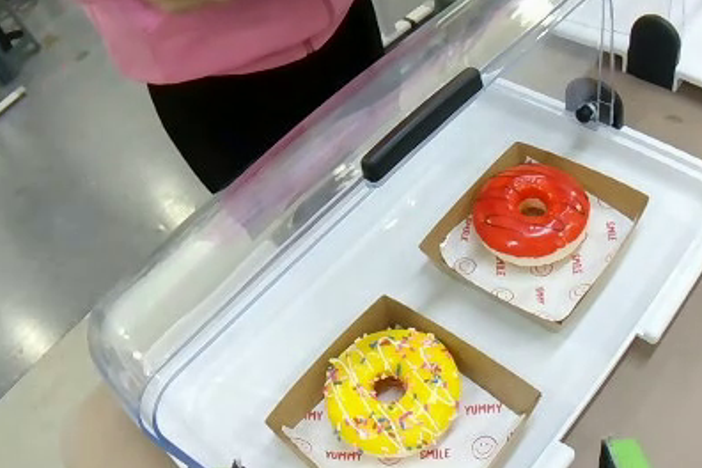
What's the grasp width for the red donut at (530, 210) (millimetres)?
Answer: about 92 mm
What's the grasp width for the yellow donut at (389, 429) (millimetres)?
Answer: about 91 mm
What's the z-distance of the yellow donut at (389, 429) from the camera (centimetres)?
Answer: about 41.3 cm
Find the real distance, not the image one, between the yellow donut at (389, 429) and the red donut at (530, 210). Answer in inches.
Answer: about 8.2 in
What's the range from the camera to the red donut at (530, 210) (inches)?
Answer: about 19.8 in
